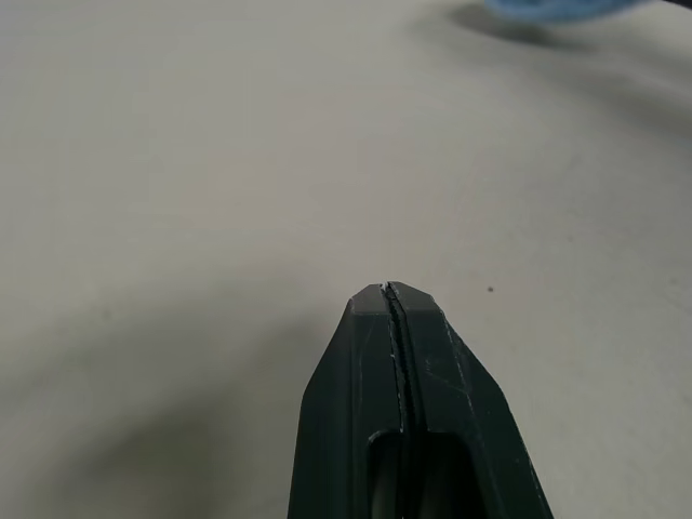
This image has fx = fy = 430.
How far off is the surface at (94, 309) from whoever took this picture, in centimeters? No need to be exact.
13
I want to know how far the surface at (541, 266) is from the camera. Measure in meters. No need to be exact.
0.16
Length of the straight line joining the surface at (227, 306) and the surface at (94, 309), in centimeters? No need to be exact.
4
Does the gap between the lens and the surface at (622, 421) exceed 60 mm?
Yes.
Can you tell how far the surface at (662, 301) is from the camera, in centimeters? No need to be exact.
16
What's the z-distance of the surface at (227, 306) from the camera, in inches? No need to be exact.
5
